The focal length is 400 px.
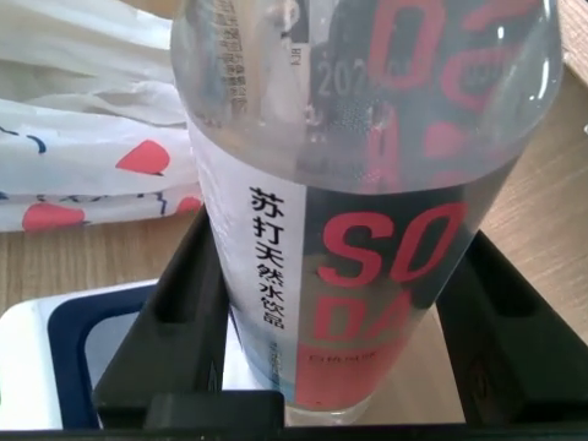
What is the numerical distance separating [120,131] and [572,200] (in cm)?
33.3

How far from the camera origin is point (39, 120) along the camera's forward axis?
171 mm

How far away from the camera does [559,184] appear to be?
32.5 cm

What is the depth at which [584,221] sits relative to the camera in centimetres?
31.3

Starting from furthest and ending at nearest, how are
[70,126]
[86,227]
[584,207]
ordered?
[584,207] → [86,227] → [70,126]

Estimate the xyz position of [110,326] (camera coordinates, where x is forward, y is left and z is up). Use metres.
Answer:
(0.162, 0.075, -0.043)

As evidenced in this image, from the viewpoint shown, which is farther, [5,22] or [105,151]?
[5,22]

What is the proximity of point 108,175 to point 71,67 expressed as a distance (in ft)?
0.46

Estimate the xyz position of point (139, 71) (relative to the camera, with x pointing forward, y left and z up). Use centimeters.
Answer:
(32.2, 12.6, 12.1)

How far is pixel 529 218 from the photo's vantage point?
0.34m

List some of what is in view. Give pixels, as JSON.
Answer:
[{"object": "scanner", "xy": [45, 360]}, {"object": "clear bottle", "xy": [371, 195]}]

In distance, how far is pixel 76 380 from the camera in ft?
0.47

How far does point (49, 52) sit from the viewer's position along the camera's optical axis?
0.28 meters

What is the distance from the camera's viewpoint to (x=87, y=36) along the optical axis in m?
0.30

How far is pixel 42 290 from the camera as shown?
202 mm

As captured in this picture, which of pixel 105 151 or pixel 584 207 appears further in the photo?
pixel 584 207

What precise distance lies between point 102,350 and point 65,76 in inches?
8.49

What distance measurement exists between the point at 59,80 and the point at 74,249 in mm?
131
